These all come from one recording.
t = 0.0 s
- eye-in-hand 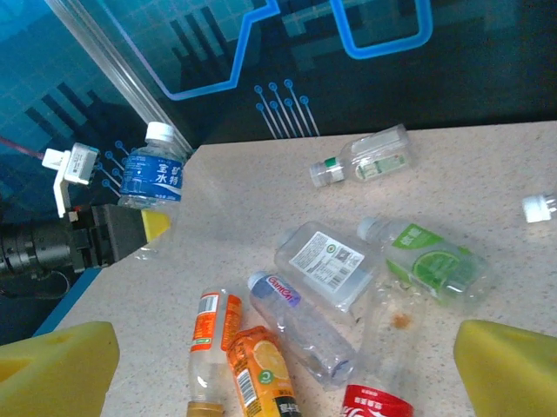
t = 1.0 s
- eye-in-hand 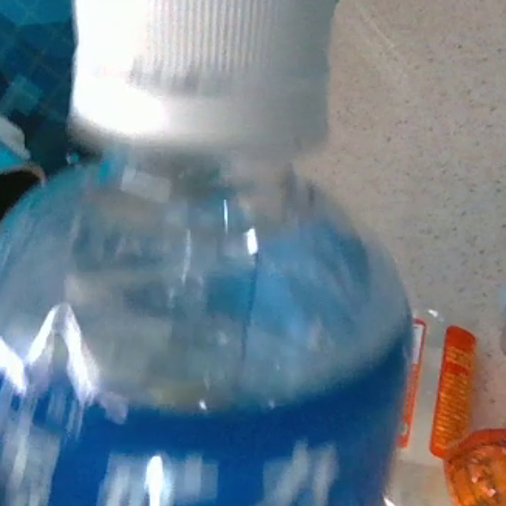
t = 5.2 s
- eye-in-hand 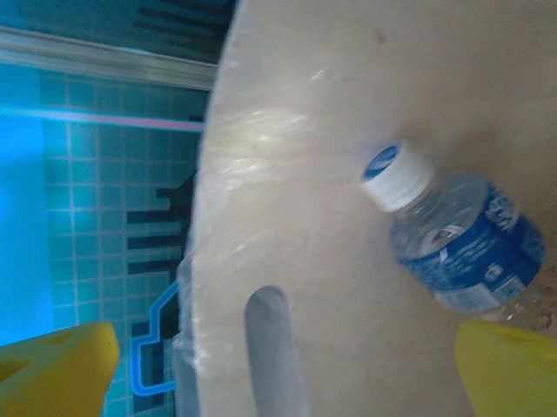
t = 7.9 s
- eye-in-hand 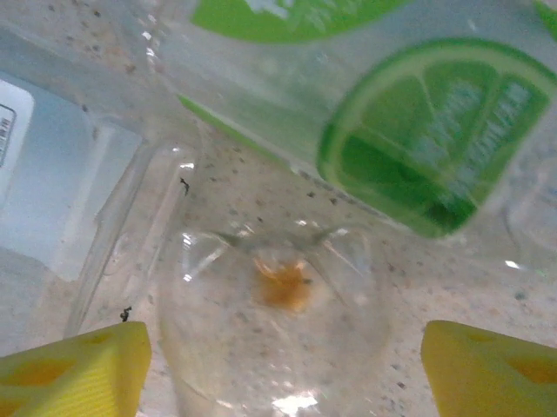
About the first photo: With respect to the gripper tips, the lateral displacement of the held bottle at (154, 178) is 14.0 centimetres left.
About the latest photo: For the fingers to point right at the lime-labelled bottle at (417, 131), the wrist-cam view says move up.
